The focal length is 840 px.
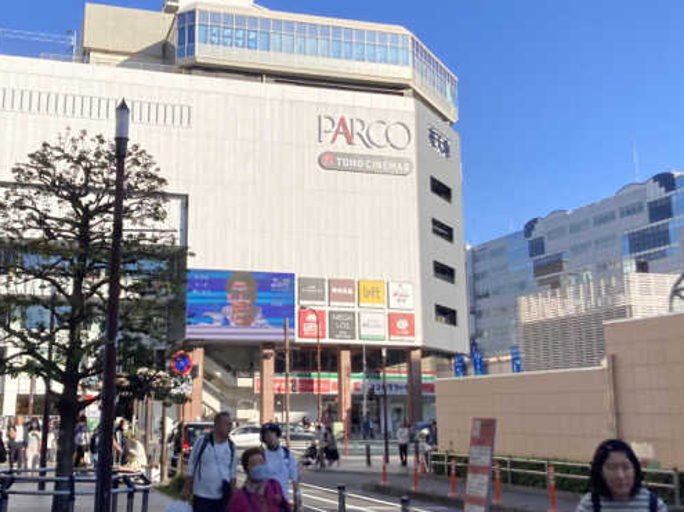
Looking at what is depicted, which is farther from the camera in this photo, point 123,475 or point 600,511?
point 123,475

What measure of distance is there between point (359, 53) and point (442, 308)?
23.1m

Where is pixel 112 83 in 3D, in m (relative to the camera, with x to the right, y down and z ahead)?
(-17.55, -13.24, 62.49)

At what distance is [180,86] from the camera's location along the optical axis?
210 feet

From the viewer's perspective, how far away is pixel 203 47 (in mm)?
67108

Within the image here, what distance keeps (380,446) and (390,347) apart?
44.9ft

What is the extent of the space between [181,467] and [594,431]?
36.2 ft

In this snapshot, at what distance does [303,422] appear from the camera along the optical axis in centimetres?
5362

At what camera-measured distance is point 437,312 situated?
2819 inches

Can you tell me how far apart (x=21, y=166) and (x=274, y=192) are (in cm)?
4939

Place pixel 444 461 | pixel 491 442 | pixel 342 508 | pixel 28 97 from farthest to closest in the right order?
pixel 28 97 → pixel 444 461 → pixel 342 508 → pixel 491 442

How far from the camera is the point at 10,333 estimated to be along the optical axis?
1417 cm

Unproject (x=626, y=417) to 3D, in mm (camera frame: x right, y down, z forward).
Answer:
(6873, 3912, 21353)

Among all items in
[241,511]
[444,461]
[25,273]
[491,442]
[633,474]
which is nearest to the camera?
[633,474]

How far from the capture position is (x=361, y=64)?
72234 millimetres

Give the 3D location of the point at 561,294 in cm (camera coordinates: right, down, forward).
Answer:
(738, 129, 2933)

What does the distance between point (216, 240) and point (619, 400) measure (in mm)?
44122

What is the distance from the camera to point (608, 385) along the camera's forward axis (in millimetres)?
21752

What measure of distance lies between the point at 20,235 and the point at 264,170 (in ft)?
166

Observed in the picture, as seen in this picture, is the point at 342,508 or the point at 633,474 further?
the point at 342,508

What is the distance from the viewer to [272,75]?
70471 millimetres

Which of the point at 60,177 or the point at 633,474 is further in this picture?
the point at 60,177

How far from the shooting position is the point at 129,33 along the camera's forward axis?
74.3 m
